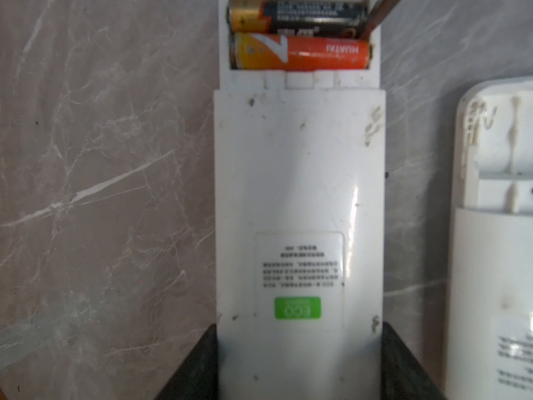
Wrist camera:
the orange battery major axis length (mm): 43
